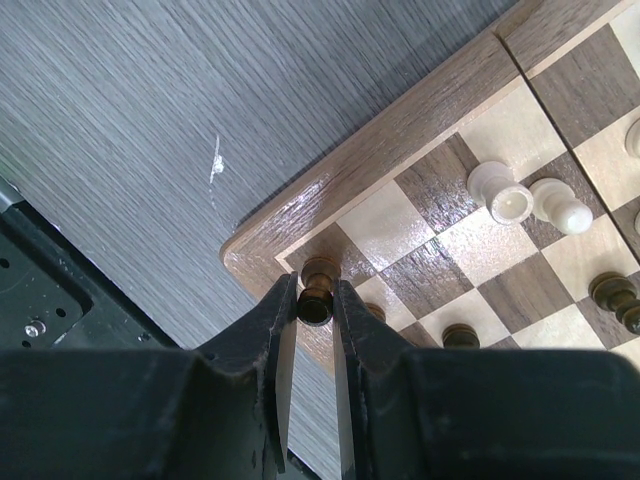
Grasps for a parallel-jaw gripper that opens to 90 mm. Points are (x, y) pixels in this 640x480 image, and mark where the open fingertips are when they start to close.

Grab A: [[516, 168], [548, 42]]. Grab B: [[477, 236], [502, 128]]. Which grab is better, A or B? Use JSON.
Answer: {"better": "B", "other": "finger_hits_object"}

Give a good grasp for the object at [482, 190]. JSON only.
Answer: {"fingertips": [[473, 253], [513, 108]]}

